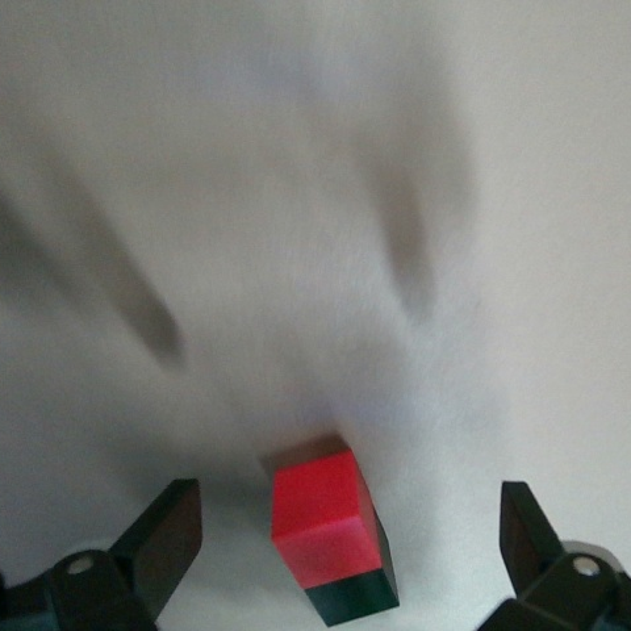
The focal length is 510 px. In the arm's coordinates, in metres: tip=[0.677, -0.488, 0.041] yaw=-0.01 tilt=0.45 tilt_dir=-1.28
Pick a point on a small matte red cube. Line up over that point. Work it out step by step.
Small matte red cube: pixel (325, 539)
Going straight down, the gripper lands at: (340, 416)
Gap right in the image ≈ -0.010 m
Gap up in the image ≈ -0.023 m
Image right, in the arm's axes = (cos(yaw), sin(yaw)) = (cos(-0.01), sin(-0.01)) = (1.000, -0.010)
Image up, in the arm's axes = (-sin(yaw), cos(yaw)) = (0.010, 1.000)
Move = gap right * image right + gap up * image up = -0.010 * (1.000, -0.010) + (-0.023) * (0.010, 1.000) = (-0.010, -0.023) m
Goal = tip + move = (0.677, -0.488) + (-0.010, -0.023) = (0.667, -0.511) m
Length of the move = sqrt((-0.010)^2 + (-0.023)^2) = 0.025 m
Lined up already (within 0.02 m)? 0.025 >= 0.02, so no
